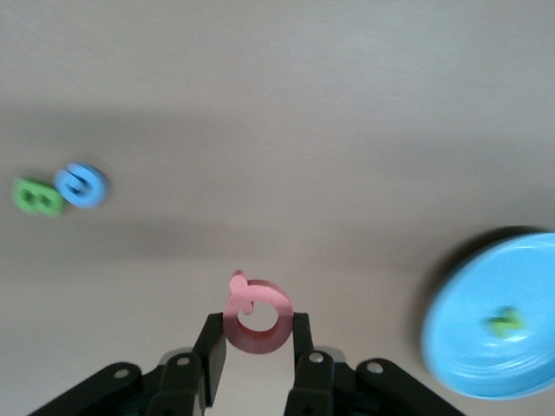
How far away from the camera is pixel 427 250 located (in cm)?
31.8

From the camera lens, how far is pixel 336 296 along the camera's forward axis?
324 millimetres

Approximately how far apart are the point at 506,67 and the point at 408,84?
0.08 meters

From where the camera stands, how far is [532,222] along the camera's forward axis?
1.048ft

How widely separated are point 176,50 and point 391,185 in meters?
0.20

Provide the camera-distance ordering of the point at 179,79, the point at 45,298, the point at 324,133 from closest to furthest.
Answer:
the point at 179,79, the point at 324,133, the point at 45,298

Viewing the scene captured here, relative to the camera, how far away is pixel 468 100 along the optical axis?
274 millimetres

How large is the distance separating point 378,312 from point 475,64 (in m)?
0.24

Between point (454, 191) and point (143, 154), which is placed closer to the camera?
point (143, 154)

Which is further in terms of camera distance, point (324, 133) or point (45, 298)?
point (45, 298)

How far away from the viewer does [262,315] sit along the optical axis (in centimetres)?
32.0

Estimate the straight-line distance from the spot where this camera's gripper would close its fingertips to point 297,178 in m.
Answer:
0.15

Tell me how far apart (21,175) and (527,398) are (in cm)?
57.8

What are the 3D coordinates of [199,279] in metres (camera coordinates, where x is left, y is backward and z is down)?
(0.073, -0.303, 0.063)

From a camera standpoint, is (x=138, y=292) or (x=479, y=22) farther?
(x=138, y=292)

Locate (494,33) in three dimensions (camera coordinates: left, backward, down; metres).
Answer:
(-0.167, -0.258, -0.137)

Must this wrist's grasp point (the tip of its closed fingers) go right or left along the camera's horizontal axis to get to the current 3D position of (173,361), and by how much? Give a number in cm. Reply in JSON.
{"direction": "left", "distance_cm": 2.6}

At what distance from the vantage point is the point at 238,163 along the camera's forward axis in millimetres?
272

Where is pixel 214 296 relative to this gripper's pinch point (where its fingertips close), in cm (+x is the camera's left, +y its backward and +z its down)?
(4.9, -14.6, 2.1)

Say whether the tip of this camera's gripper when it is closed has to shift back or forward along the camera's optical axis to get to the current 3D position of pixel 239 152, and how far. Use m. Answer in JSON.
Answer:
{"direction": "forward", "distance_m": 0.105}

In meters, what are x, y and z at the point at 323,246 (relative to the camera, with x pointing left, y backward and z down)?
(-0.040, -0.305, 0.034)

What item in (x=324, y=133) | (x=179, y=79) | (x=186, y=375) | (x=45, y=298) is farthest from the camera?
(x=45, y=298)

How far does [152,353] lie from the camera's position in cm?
32.4

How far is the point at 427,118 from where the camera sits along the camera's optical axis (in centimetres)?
27.5

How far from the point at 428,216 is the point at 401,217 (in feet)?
0.09

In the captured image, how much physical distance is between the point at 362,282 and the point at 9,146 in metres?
0.31

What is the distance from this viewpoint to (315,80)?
25.6 cm
